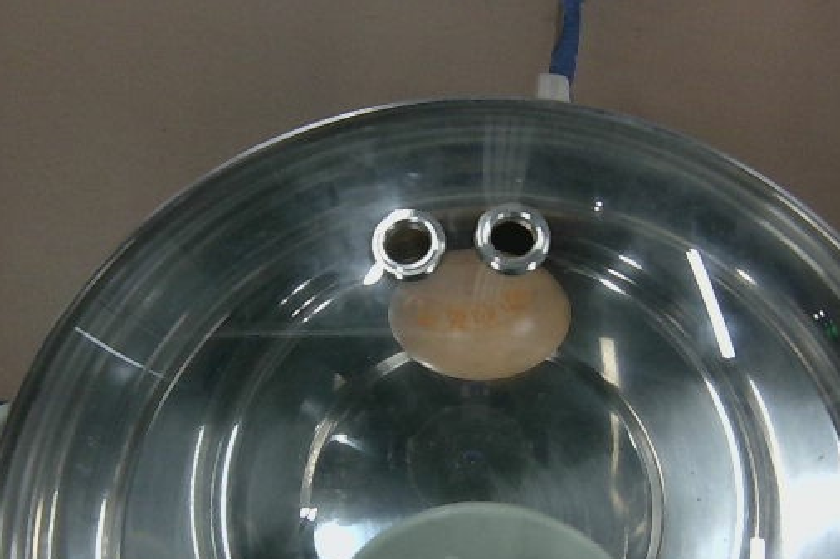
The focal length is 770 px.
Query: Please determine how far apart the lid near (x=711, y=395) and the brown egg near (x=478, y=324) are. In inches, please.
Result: 3.2
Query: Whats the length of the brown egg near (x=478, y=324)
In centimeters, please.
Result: 5.8
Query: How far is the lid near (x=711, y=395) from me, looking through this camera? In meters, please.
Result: 0.256
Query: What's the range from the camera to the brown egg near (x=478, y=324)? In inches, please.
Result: 9.7
